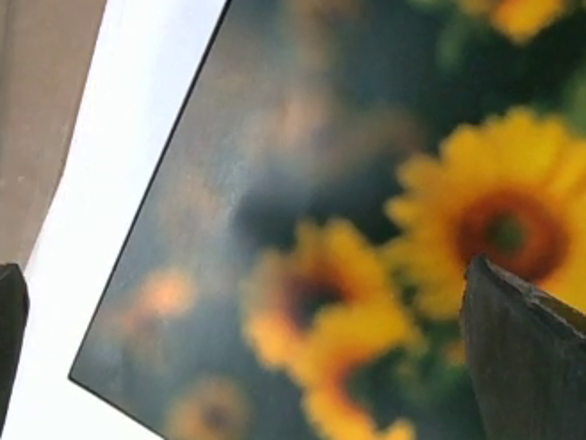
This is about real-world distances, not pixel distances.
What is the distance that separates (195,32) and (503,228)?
92 millimetres

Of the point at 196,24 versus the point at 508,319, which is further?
the point at 196,24

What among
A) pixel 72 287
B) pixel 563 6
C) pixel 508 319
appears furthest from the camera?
pixel 72 287

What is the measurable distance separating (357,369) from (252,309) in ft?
0.103

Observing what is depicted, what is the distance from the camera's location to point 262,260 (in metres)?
0.203

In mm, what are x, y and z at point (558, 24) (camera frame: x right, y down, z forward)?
(60, -45, 177)

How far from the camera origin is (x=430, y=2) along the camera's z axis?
7.22 inches

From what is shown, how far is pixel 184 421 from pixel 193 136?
7.9 centimetres

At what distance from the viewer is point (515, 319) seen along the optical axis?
0.398ft

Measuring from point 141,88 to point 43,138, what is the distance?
3.4 cm

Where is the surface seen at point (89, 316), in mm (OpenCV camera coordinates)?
(-58, 27, 218)

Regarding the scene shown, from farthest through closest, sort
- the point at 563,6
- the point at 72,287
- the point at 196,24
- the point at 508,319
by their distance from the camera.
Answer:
the point at 72,287
the point at 196,24
the point at 563,6
the point at 508,319

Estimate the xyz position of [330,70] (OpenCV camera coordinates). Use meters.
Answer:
(0.009, -0.037, 0.192)

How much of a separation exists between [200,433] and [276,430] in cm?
2.2

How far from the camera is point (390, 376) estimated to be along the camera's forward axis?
19.8 centimetres

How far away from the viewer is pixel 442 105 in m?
0.186

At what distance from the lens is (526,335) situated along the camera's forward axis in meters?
0.117

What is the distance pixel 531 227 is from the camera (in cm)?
18.4

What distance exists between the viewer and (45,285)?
221 mm

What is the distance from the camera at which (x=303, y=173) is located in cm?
19.7

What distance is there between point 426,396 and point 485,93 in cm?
7.6

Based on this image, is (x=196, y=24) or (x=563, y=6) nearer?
(x=563, y=6)

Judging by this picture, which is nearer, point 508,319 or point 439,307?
point 508,319
